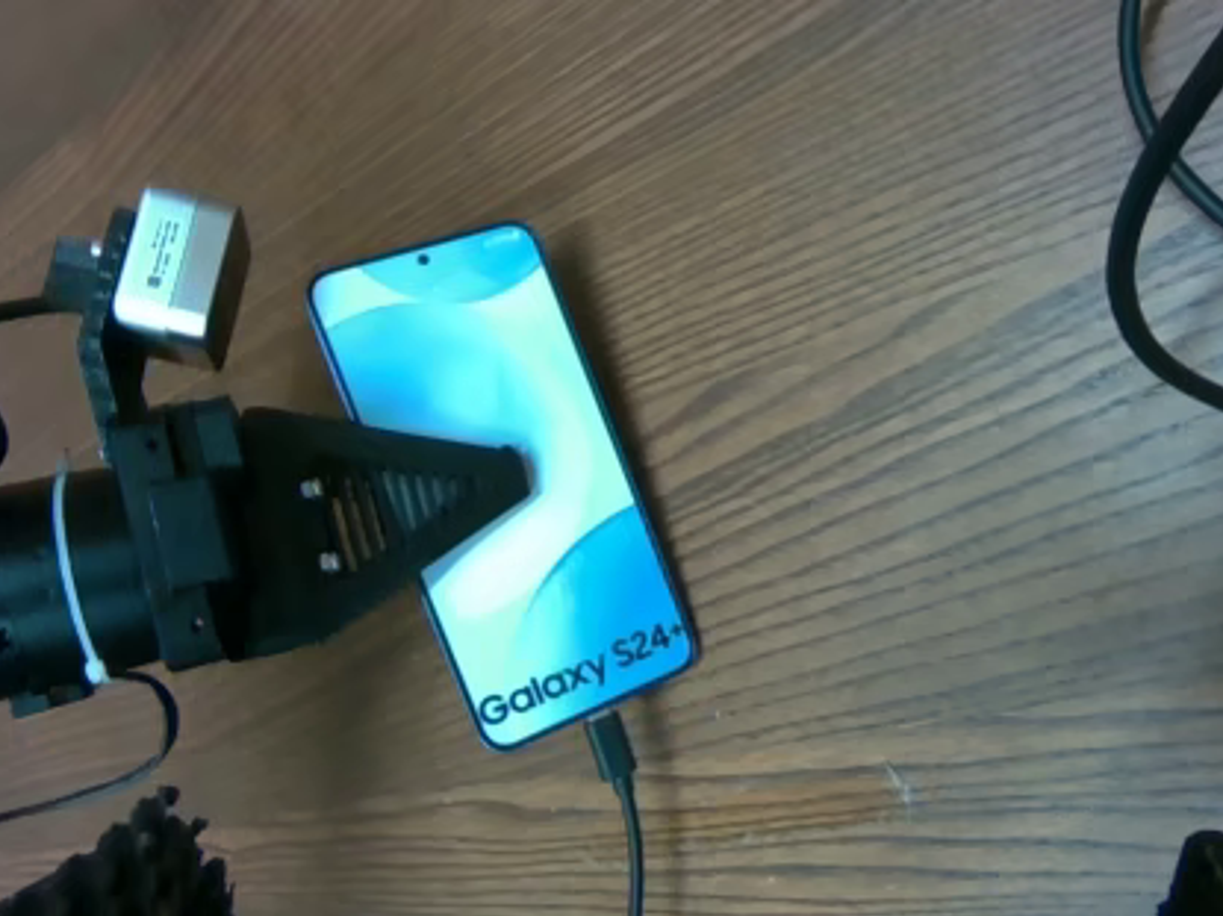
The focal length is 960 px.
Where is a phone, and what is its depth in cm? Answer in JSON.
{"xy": [443, 328], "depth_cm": 30.0}
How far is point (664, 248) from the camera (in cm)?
32.2
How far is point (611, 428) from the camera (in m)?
0.313
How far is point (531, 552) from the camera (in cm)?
30.4
